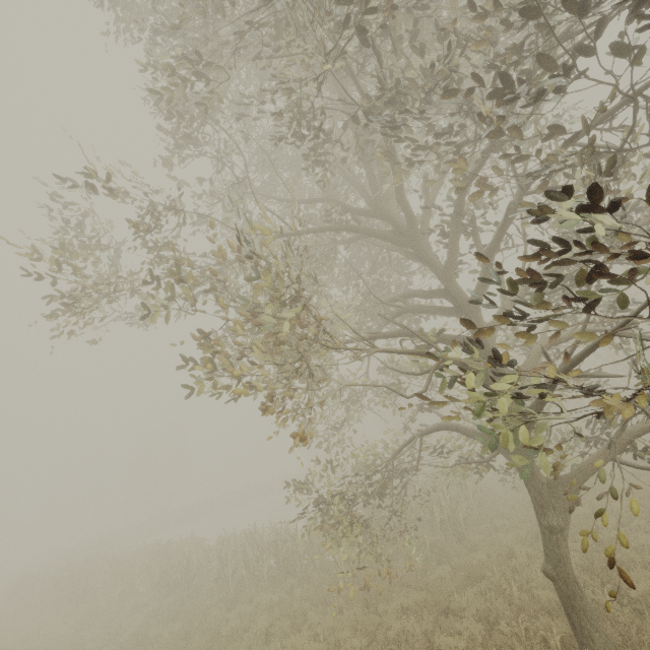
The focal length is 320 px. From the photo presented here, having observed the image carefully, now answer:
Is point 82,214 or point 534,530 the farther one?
point 534,530

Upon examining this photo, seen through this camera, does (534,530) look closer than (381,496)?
No

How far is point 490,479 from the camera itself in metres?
17.1

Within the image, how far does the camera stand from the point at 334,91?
9.26 m

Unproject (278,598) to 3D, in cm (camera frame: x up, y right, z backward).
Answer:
(-860, -145, -1021)

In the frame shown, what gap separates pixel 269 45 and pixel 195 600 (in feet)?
56.4

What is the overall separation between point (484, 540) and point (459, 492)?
12.7 ft

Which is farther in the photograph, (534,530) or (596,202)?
(534,530)

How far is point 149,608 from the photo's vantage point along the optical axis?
1266 cm

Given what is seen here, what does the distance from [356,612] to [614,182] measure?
1054 centimetres

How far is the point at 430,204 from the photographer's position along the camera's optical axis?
789cm

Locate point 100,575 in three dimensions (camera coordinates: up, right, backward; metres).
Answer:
(-12.93, -11.62, -16.78)

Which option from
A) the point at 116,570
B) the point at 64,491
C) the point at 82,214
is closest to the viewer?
the point at 82,214

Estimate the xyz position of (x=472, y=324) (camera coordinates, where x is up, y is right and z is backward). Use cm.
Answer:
(1, 147, -323)

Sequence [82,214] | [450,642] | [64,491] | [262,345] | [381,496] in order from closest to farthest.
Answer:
1. [262,345]
2. [450,642]
3. [82,214]
4. [381,496]
5. [64,491]

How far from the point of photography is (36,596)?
18.8 metres

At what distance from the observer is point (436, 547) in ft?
37.4

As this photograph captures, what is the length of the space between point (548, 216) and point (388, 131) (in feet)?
18.2

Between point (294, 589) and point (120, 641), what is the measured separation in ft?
19.3

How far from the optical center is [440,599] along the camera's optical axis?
7.69 m

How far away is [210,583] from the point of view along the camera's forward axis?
488 inches
